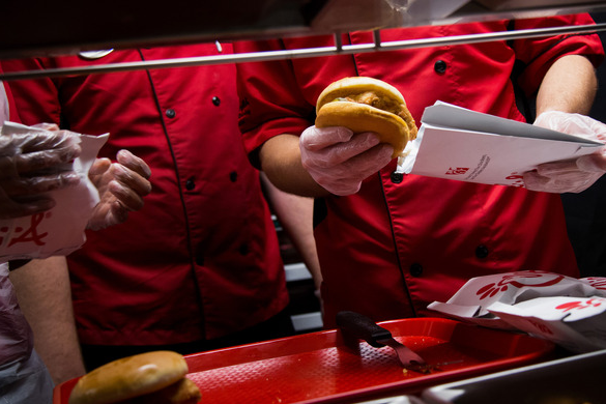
How much distance separates the camera from the clear plastic glove at (581, 165) (metres)? Round it. 0.85 metres
What depth does the camera see the jacket sleeve at (269, 97) at (metres)? Round it. 1.12 metres
Checking: how far is the sandwich bun at (135, 397) from my camera right now (metres)? Round it. 0.66 metres
What's the camera depth reading for pixel (545, 224) (metres)? Round it. 1.08 metres
Quick one: depth of the red chef jacket at (417, 211) (metres)? Round it. 1.05 metres
How far away from the viewer does pixel (122, 385) sit (metres)? Round it. 0.64 metres
Is pixel (226, 321) further back in the scene than pixel (50, 229)? Return a boolean. True
Work out how far the clear plastic glove at (581, 165) is from the jacket sleeve at (269, 97). (in metres) Round it. 0.50 metres
